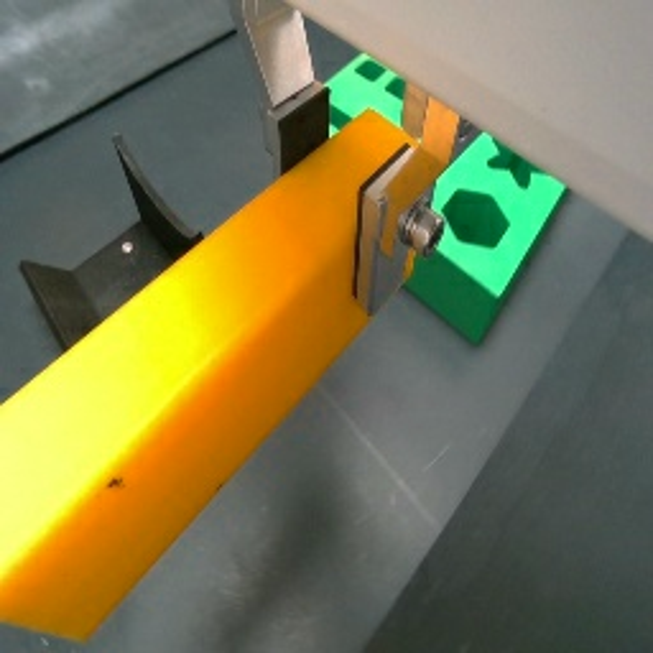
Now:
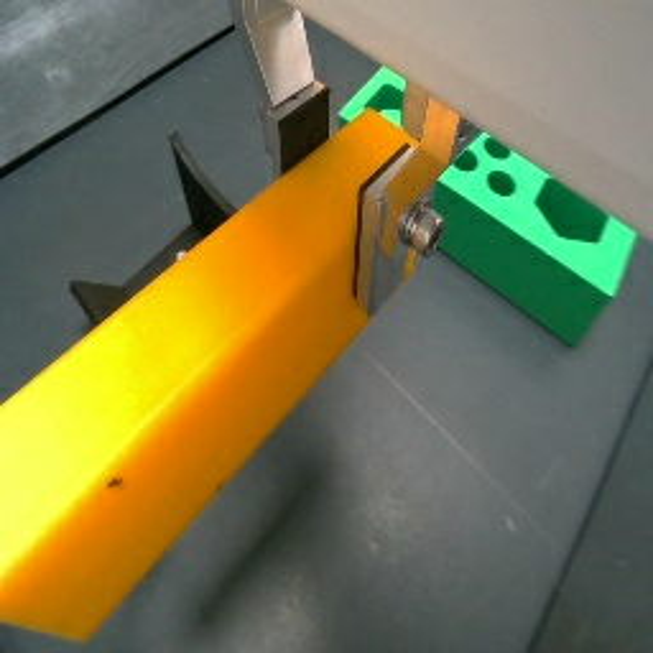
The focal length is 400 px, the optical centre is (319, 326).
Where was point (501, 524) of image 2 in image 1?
[386, 499]
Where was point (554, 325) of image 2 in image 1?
[461, 325]
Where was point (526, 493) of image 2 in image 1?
[414, 474]
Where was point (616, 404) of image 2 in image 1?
[511, 400]
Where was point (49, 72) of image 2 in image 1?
[29, 82]
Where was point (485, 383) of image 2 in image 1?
[390, 374]
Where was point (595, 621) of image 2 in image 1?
[446, 582]
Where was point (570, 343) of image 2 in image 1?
[475, 341]
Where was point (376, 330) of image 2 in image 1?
hidden
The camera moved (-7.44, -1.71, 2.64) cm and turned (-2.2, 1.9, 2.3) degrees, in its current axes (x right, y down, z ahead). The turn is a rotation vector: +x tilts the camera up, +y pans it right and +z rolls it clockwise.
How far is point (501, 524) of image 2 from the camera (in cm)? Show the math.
Same point in image 1: (386, 499)
Lens distortion: small, but non-square pixels can throw off triangulation
Depth by eye ≈ 24.8 cm
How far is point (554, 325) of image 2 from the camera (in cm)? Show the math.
Same point in image 1: (461, 325)
Lens distortion: small
With the camera's turn undone = (461, 325) rotated by (2.2, -1.9, -2.3) degrees = (446, 304)
Parallax in x = 446 − 554 = -108 px
Pixels from centre = 446 − 319 = 127 px
Depth = (focal length × move right − pixels from centre × move ahead) ÷ parallax = (400 × (-7.44) − 127 × 2.64) ÷ (-108) = (-2976 − 335.28) ÷ (-108) = -3311.28 ÷ (-108) = 30.7 cm
